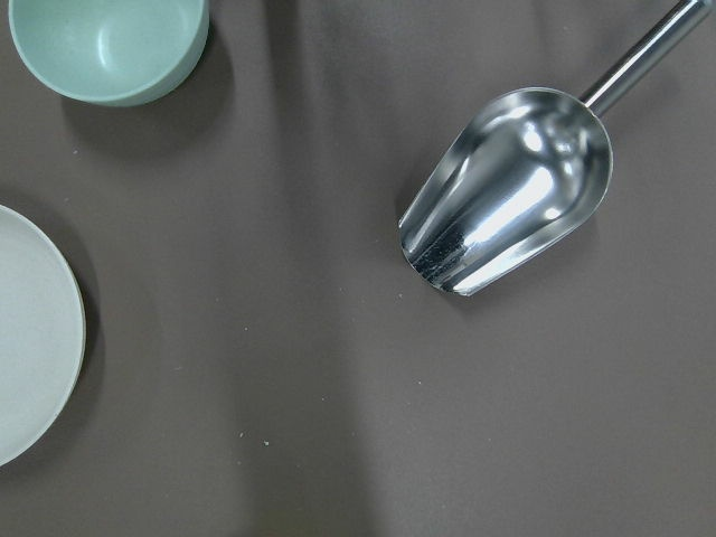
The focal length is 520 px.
depth at point (x=394, y=75): 37.8 centimetres
est. distance the metal scoop near (x=509, y=189) to the plate near (x=34, y=336): 36.1 centimetres
the plate near (x=34, y=336) range from camera: 38.5 centimetres
distance camera to the metal scoop near (x=509, y=189): 34.6 centimetres
estimated depth of point (x=685, y=355): 35.3 centimetres
depth reading for point (x=278, y=283): 37.7 centimetres
point (x=116, y=450) camera range: 38.0 centimetres
point (x=581, y=399) range from camera: 35.7 centimetres
